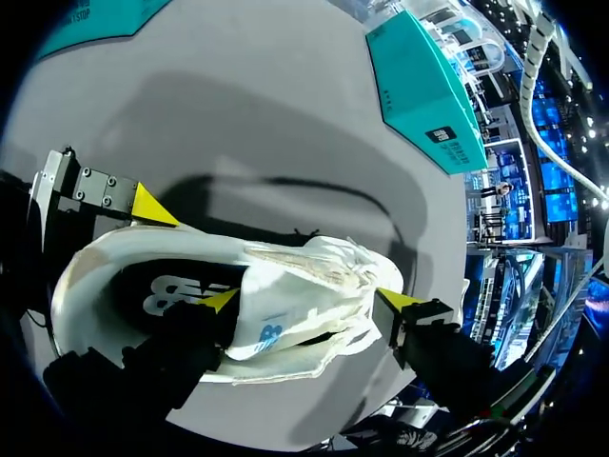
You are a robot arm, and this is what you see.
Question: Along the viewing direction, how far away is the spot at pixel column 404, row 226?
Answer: 320 mm

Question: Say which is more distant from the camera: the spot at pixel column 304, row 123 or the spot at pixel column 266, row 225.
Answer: The spot at pixel column 304, row 123

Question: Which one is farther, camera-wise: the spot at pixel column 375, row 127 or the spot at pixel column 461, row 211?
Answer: The spot at pixel column 461, row 211

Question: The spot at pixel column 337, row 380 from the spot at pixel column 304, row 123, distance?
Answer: 348 mm

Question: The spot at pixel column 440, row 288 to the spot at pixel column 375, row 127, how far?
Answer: 435 mm

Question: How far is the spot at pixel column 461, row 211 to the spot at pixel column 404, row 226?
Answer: 475 mm

